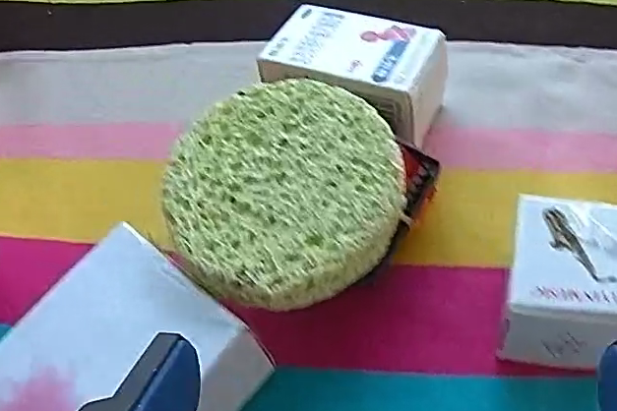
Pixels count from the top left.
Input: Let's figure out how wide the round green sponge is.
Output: 7.5 cm
